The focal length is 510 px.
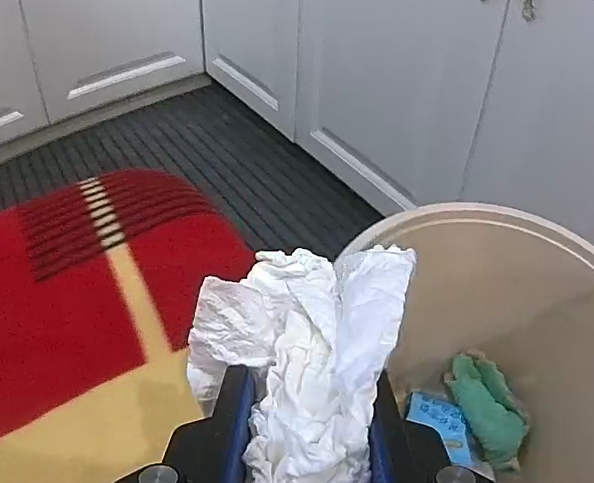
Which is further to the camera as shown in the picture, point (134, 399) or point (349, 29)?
point (349, 29)

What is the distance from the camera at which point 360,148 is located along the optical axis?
0.951m

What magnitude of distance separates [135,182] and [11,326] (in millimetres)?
124

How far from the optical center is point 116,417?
0.191 meters

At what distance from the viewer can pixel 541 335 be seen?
43.3 centimetres

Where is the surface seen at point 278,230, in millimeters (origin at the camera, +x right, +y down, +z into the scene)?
(-37, -22, 1013)

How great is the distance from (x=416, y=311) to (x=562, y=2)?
39.8 centimetres

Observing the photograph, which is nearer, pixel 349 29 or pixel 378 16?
pixel 378 16

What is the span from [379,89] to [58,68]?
81.8 centimetres

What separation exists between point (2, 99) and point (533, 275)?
122.3 centimetres

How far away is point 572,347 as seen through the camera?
0.403 meters

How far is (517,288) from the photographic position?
426mm

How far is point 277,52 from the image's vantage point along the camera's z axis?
105.1cm

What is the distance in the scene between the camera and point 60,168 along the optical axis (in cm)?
116.9

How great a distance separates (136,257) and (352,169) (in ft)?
2.550

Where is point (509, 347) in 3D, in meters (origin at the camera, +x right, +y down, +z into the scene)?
(0.210, 0.103, 0.466)

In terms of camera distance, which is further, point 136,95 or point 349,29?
point 136,95

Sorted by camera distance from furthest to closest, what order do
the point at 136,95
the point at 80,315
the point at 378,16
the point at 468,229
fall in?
the point at 136,95 > the point at 378,16 > the point at 468,229 > the point at 80,315

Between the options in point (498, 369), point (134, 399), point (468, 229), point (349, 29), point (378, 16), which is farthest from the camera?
point (349, 29)

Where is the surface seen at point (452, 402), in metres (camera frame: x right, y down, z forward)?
(0.161, 0.166, 0.495)

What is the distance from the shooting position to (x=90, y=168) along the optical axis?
3.834 ft

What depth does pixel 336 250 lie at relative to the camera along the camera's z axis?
972 millimetres

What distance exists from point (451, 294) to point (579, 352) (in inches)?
5.15
